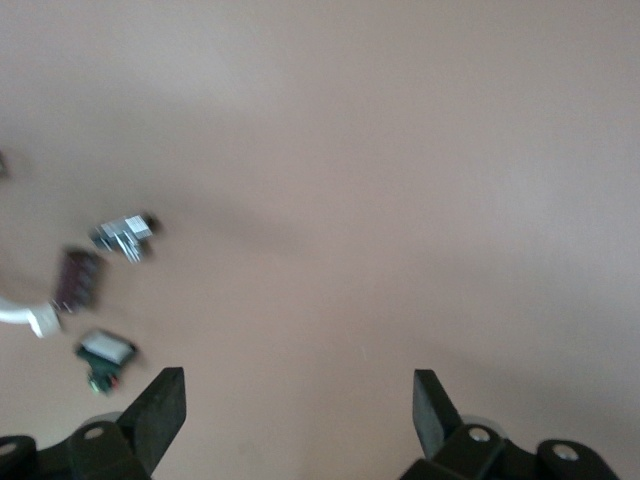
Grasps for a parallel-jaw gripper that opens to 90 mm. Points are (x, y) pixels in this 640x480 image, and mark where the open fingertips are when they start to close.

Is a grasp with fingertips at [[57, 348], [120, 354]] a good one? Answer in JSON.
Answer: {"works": false, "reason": "finger_hits_object"}

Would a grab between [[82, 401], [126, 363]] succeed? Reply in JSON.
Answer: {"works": false, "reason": "finger_hits_object"}

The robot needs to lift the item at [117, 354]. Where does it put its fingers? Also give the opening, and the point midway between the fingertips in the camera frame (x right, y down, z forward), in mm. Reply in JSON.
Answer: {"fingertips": [[74, 335], [143, 374]], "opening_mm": 85, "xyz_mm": [-228, 118, 411]}

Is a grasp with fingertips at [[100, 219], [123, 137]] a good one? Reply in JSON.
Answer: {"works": false, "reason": "misses"}

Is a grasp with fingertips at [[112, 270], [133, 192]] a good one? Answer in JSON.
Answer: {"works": true}

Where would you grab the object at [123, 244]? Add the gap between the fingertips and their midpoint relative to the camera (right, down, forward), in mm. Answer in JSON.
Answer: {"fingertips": [[119, 210], [140, 269]], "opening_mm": 62, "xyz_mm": [-192, -4, 384]}

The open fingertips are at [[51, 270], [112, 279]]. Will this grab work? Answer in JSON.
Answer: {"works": true}

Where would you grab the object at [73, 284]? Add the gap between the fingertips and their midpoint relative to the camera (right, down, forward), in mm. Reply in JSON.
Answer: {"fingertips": [[52, 279], [109, 281]], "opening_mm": 65, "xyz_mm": [-251, 38, 398]}

